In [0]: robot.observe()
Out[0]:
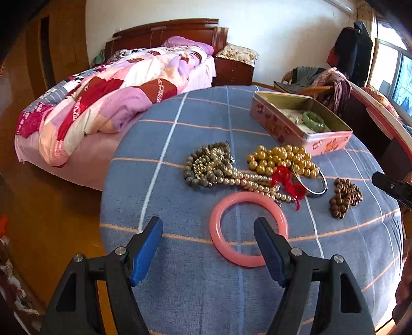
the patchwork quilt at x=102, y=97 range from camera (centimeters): 42.5
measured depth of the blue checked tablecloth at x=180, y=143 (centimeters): 20.6
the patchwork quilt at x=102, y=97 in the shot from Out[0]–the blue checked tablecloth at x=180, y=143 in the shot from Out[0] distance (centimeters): 47.2
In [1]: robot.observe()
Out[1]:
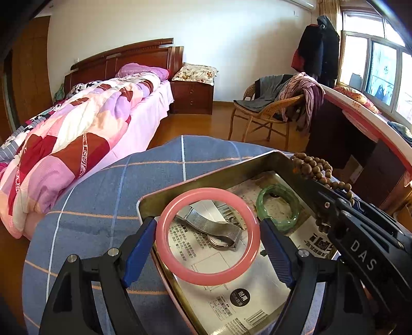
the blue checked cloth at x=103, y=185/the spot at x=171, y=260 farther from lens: blue checked cloth at x=103, y=185
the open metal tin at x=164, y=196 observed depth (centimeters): 15.4
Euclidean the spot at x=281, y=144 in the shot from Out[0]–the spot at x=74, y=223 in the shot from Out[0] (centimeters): 108.2
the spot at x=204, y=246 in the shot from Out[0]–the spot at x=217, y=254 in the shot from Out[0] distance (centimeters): 1.3
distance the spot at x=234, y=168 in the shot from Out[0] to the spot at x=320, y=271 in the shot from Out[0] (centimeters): 13.8
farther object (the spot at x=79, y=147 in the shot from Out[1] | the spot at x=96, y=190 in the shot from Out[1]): spot at x=79, y=147 in the shot from Out[1]
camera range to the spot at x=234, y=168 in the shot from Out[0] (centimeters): 17.6
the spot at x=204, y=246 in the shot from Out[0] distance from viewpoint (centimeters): 12.3
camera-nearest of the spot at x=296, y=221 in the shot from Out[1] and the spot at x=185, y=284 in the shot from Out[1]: spot at x=185, y=284 in the shot from Out[1]
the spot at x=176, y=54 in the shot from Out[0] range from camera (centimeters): 79.3
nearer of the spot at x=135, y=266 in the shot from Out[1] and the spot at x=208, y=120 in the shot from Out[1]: spot at x=135, y=266 in the shot from Out[1]
